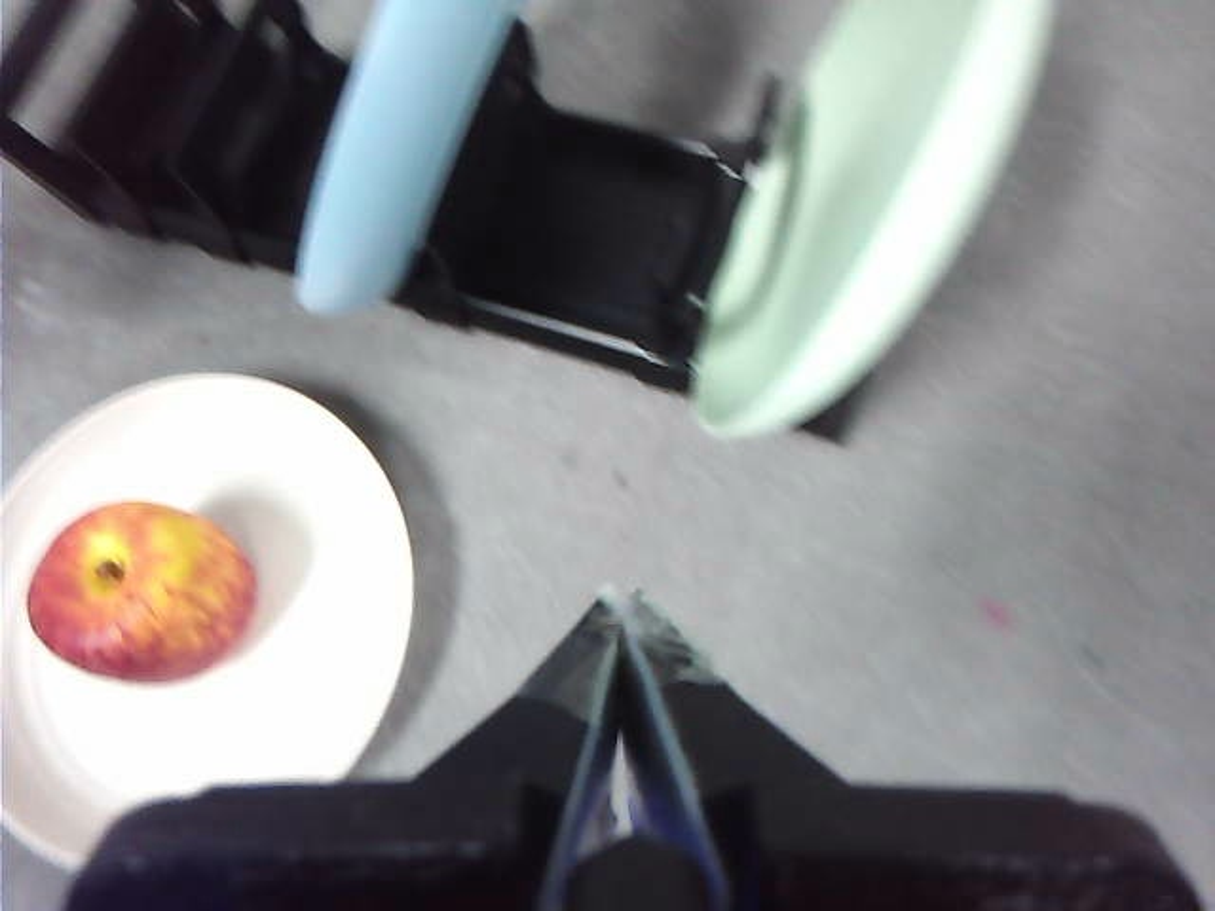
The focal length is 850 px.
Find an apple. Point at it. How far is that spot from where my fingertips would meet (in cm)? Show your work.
Where the fingertips would meet: pixel (622, 618), depth ≈ 13.4 cm
Apple: pixel (141, 589), depth ≈ 31.1 cm
Forward = object depth − fingertip depth = 31.1 − 13.4 = 17.7 cm
Right of the fingertips ≈ -17.4 cm
Down from the fingertips ≈ 2.3 cm
Total distance = √(forward² + right² + down²) = √(17.7² + (-17.4)² + 2.3²) = 24.9 cm
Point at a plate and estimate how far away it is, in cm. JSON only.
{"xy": [238, 450], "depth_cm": 38.5}
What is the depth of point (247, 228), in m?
0.403
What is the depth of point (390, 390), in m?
0.399
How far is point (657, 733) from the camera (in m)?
0.092
